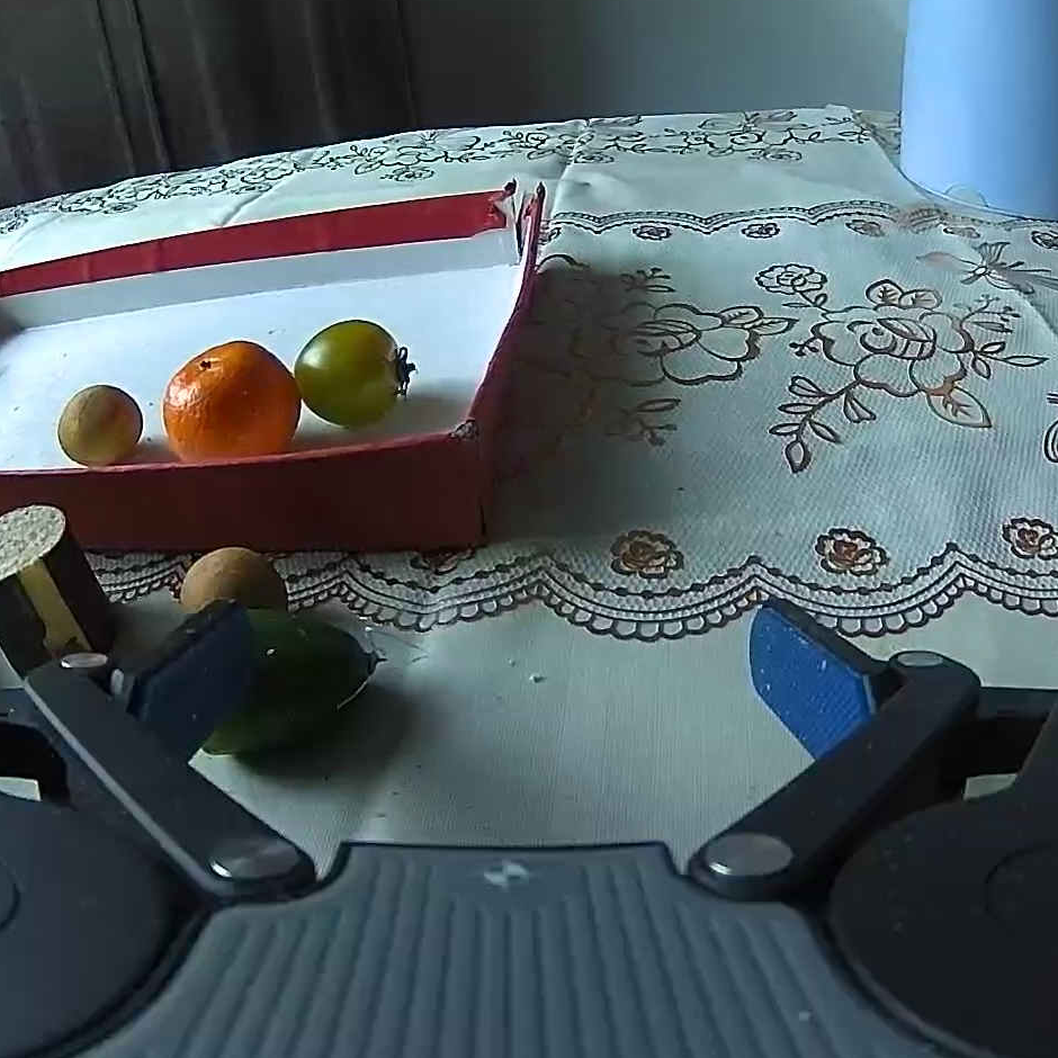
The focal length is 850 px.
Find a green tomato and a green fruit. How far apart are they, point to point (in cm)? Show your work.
Green tomato: at (351, 373), depth ≈ 25.9 cm
Green fruit: at (314, 668), depth ≈ 16.2 cm
Gap in the image plane ≈ 6.4 cm
Depth gap = 25.9 - 16.2 = 9.7 cm
Distance = sqrt(gap in the image plane^2 + depth gap^2) = sqrt(6.4^2 + 9.7^2) = 11.6 cm
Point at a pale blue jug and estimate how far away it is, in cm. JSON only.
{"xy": [1032, 98], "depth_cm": 35.1}
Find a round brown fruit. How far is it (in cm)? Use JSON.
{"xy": [101, 423], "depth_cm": 26.0}
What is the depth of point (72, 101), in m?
0.86
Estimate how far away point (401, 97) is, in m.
1.34
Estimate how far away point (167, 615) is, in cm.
20.8
